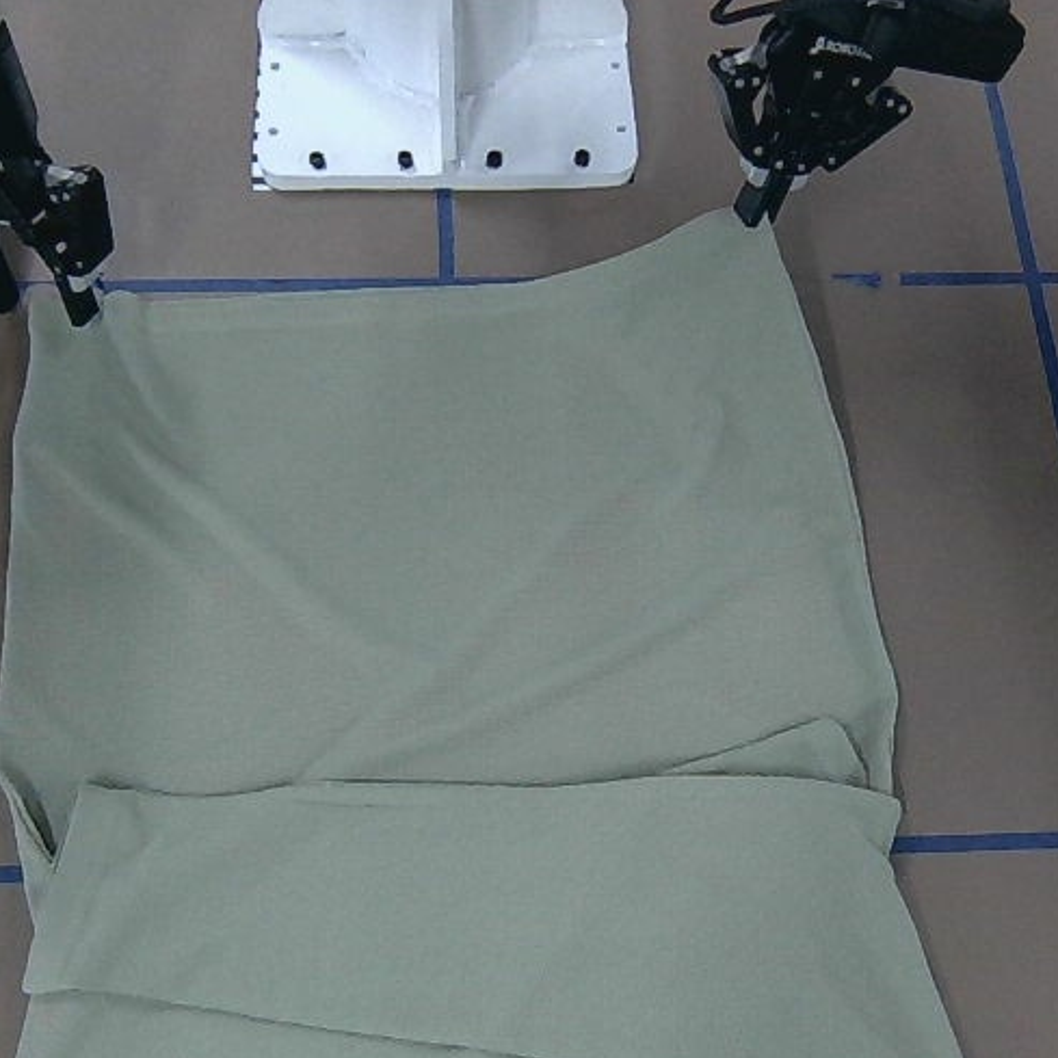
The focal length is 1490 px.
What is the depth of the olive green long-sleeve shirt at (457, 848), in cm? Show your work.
True size: about 47.0 cm
Edges: (24, 848), (890, 848)
Size in the image = 890 - 24 = 866 px
Distance from the camera = focal length * true size / size in the image = 1490 * 47.0 / 866 = 80.9 cm
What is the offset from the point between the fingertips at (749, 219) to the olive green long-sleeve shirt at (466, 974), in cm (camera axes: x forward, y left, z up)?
-9.7, 16.4, -43.3
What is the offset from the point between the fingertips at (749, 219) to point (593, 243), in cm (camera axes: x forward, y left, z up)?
11.9, 9.1, 1.9
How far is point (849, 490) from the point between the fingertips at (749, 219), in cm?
17.4
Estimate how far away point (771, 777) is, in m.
0.839
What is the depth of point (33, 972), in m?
0.779
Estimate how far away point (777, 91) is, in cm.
82.2
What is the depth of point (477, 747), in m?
0.855
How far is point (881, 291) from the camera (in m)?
1.012
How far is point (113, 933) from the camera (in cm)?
77.5
